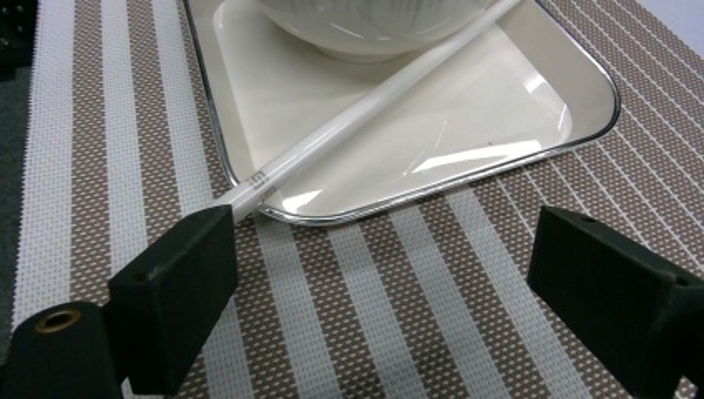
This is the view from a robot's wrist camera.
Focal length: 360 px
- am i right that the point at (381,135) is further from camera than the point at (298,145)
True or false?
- True
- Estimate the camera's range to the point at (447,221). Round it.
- 5 inches
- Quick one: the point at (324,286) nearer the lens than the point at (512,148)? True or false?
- True
